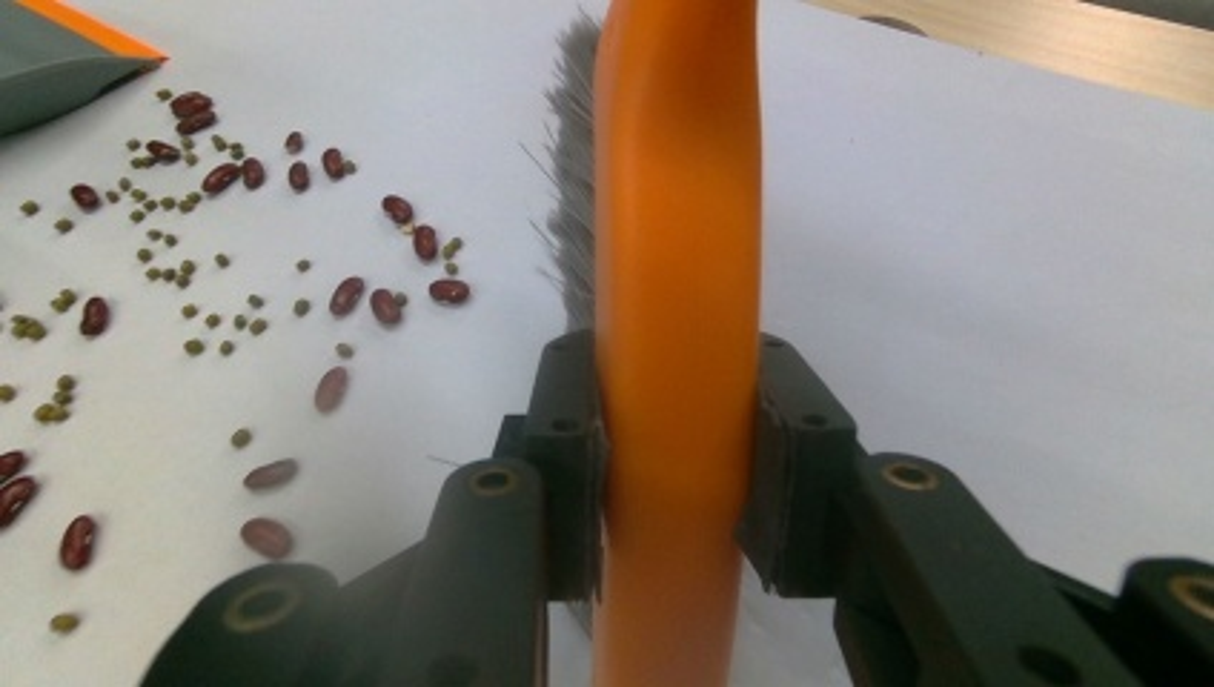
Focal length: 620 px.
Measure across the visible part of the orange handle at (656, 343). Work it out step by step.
Actual size ≈ 2.3 cm
Edge pixels: (595, 343), (755, 343)
Size in the image = 755 − 595 = 160 px
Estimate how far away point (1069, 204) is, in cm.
22.7
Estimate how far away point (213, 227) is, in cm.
24.5
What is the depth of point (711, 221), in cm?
8.1
